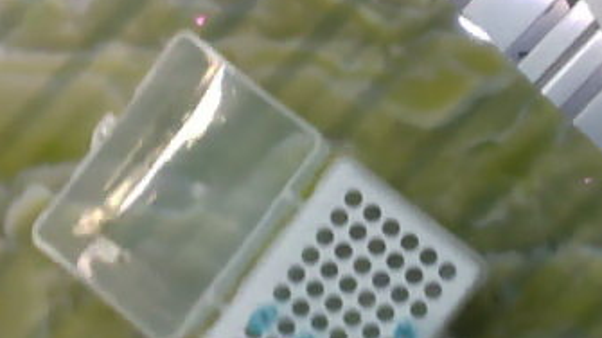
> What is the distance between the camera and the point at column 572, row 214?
approximately 39.9 centimeters
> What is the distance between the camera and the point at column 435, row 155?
approximately 40.5 centimeters
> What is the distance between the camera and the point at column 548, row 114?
approximately 40.0 centimeters
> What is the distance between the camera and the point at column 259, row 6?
approximately 41.2 centimeters
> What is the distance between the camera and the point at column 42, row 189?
approximately 42.4 centimeters
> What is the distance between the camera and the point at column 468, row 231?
approximately 40.4 centimeters
